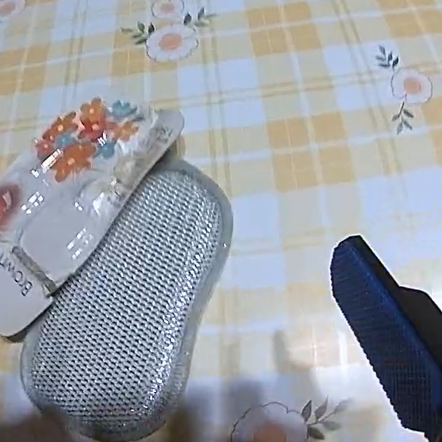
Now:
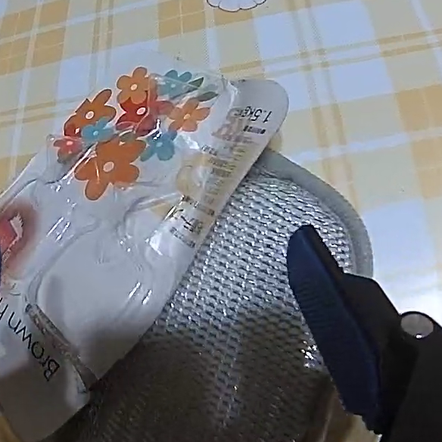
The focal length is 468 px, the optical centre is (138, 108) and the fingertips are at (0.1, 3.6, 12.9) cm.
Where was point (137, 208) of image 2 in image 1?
[88, 186]
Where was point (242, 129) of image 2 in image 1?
[155, 139]
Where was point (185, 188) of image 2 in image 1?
[117, 174]
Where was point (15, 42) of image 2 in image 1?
[8, 73]
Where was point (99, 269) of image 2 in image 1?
[61, 222]
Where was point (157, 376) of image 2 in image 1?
[93, 288]
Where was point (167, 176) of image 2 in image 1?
[108, 168]
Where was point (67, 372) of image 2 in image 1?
[37, 287]
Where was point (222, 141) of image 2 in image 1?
[143, 147]
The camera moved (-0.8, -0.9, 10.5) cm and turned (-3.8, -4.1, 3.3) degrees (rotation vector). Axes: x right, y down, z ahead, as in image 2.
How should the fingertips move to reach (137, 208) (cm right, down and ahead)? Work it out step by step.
Same point in image 1: (88, 186)
Lens distortion: small
Without the rotation = (88, 186) rotated by (3.8, 4.1, -3.3) degrees = (126, 156)
Shift in y = 156 - 208 = -52 px
Pixels from centre = 156 - 108 = 48 px
Depth = (focal length * move down - pixels from centre * move ahead) / shift = (468 * (-0.9) - 48 * 10.5) / (-52) = (-421.2 - 504) / (-52) = -925.2 / (-52) = 17.8 cm
Right of the camera = (x - centre x) * depth / focal length = (137 - 138) * 17.8 / 468 = 0.0 cm
Down from the camera = (y - centre y) * depth / focal length = (208 - 108) * 17.8 / 468 = 3.8 cm
Offset = (right, down, depth) - fingertips = (0.0, 3.8, 17.8) - (0.1, 3.6, 12.9) = (-0.1, 0.2, 4.9) cm
Would the fingertips close on that exact spot? no
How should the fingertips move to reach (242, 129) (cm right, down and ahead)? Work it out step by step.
Same point in image 1: (155, 139)
Lens distortion: small
Without the rotation = (155, 139) rotated by (3.8, 4.1, -3.3) degrees = (189, 106)
Shift in x = 189 - 242 = -53 px
Pixels from centre = 189 - 138 = 51 px
Depth = (focal length * move right - pixels from centre * move ahead) / shift = (468 * (-0.8) - 51 * 10.5) / (-53) = (-374.4 - 535.5) / (-53) = -909.9 / (-53) = 17.2 cm
Right of the camera = (x - centre x) * depth / focal length = (242 - 138) * 17.2 / 468 = 3.8 cm
Down from the camera = (y - centre y) * depth / focal length = (129 - 108) * 17.2 / 468 = 0.8 cm
Offset = (right, down, depth) - fingertips = (3.8, 0.8, 17.2) - (0.1, 3.6, 12.9) = (3.7, -2.8, 4.3) cm
Would the fingertips close on that exact spot? no
